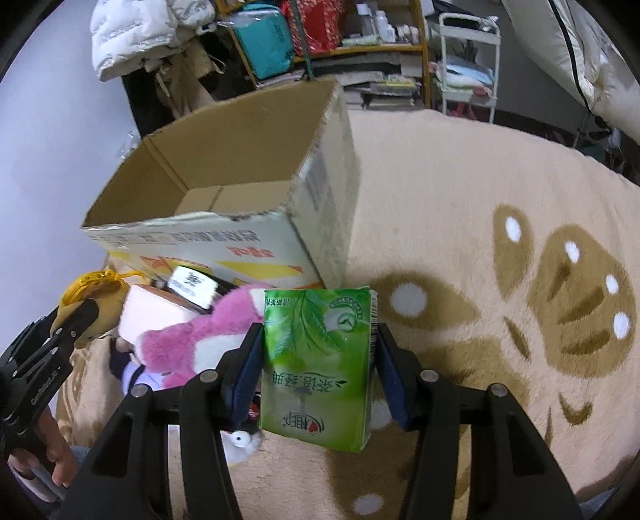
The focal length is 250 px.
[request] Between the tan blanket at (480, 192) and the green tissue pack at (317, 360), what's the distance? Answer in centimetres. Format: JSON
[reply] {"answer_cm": 22.6}
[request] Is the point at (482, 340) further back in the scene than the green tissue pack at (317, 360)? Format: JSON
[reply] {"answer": true}
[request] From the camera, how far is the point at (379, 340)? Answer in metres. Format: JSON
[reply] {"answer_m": 0.099}
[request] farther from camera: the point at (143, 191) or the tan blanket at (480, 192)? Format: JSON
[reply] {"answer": "point at (143, 191)"}
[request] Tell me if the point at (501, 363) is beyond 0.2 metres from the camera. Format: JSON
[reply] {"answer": false}
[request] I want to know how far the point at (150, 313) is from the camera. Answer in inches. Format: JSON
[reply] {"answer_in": 6.4}
